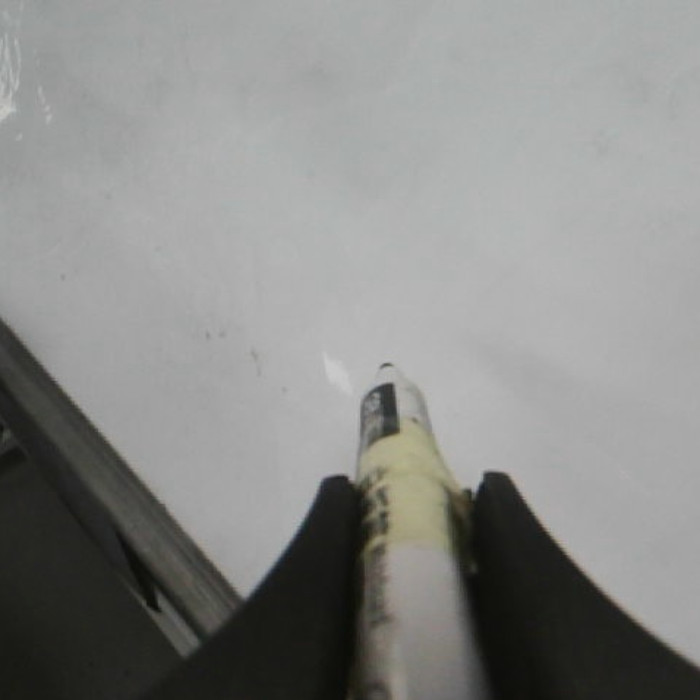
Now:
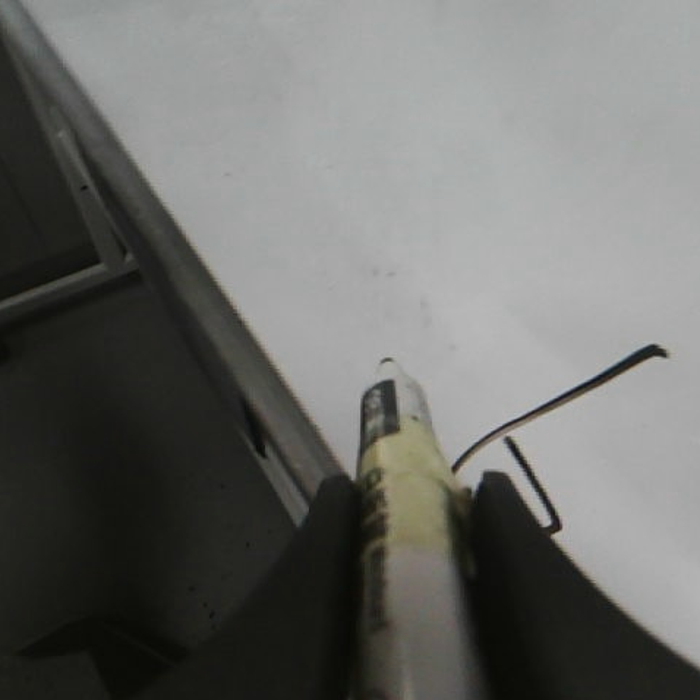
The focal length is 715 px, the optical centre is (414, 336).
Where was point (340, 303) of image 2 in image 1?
[178, 372]
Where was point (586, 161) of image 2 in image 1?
[375, 203]
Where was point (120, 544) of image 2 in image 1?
out of view
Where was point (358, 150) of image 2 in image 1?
[181, 232]
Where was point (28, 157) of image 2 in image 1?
out of view
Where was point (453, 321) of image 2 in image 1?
[282, 363]
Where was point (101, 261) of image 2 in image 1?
out of view
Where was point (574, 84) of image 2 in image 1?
[356, 144]
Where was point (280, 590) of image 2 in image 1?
on the gripper
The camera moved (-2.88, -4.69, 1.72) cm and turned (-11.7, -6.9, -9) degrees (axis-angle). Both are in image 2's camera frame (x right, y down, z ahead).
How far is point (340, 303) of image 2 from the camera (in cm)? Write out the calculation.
Same point in image 1: (178, 372)
Lens distortion: small
Corrected for the turn = (178, 372) rotated by (11.7, 6.9, 9) degrees = (276, 196)
Parallax in y = 196 - 303 = -107 px
Pixels from centre = 196 - 336 = -140 px
Depth = (focal length × move down - pixels from centre × move ahead) / parallax = (715 × (-4.69) - (-140) × 1.72) / (-107) = (-3353.35 - (-240.8)) / (-107) = -3112.55 / (-107) = 29.1 cm
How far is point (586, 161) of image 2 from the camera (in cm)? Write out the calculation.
Same point in image 1: (375, 203)
Lens distortion: small
Corrected for the turn = (375, 203) rotated by (11.7, 6.9, 9) degrees = (496, 46)
Parallax in y = 46 - 161 = -115 px
Pixels from centre = 46 - 336 = -290 px
Depth = (focal length × move down - pixels from centre × move ahead) / parallax = (715 × (-4.69) - (-290) × 1.72) / (-115) = (-3353.35 - (-498.8)) / (-115) = -2854.55 / (-115) = 24.8 cm
